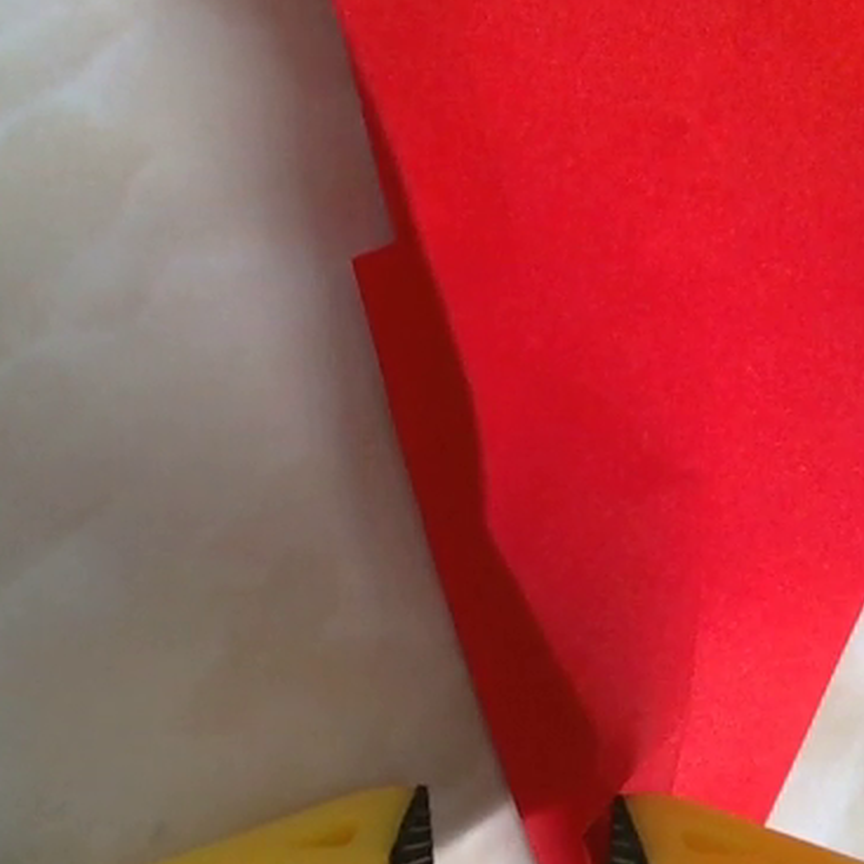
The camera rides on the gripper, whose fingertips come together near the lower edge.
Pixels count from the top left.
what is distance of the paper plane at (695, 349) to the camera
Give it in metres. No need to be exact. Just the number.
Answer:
0.10
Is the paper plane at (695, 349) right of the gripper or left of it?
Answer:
right
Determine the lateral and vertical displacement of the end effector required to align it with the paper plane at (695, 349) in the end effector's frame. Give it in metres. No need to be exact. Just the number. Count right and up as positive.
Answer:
(0.02, 0.04)
